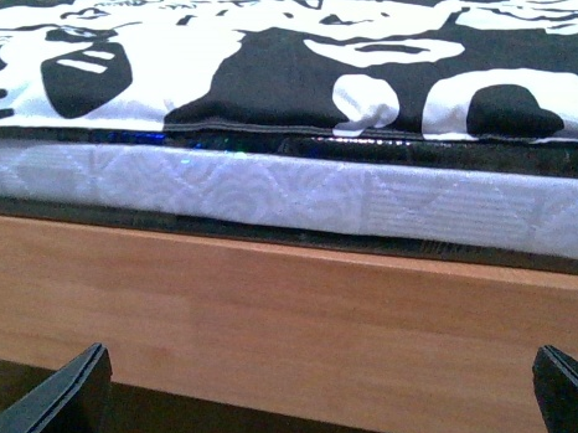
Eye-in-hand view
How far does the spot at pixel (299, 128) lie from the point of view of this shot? 0.313 meters.
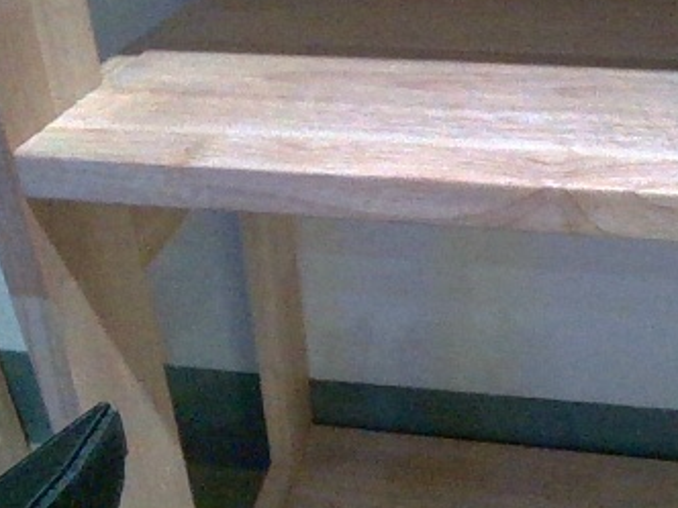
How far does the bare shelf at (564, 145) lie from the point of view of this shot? 0.264 meters.
